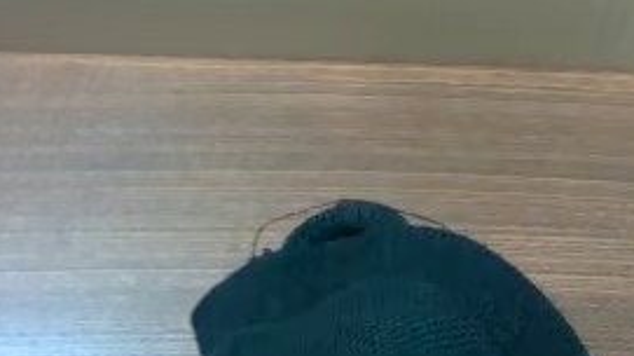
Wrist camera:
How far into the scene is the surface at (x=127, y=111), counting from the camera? Approximately 545 mm.
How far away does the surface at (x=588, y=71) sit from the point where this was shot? 515 mm.
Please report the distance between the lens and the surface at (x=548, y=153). Roughly 477 mm from the viewpoint.
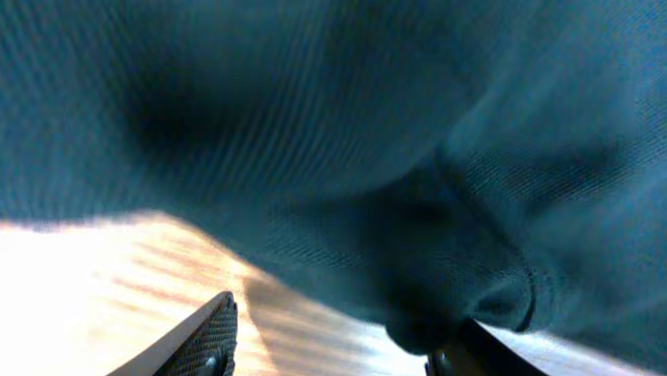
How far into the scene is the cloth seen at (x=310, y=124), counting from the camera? Approximately 87 mm.
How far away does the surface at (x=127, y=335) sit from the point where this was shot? 112 mm.
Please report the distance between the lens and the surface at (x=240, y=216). Roughly 97 mm from the viewpoint.
